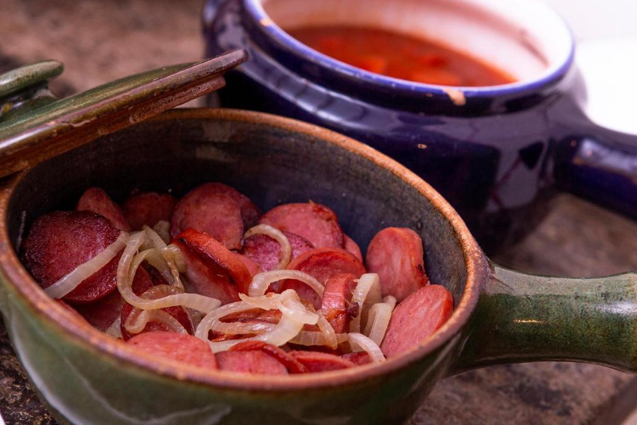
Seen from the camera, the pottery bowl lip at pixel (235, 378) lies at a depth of 12.5 inches.
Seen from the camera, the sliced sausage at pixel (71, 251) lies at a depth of 14.8 inches.
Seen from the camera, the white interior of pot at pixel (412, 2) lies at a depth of 21.0 inches.
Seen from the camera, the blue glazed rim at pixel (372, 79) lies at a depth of 17.0 inches.
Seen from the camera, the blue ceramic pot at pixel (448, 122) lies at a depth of 17.3 inches.
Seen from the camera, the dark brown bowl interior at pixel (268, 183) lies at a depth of 17.3 inches.
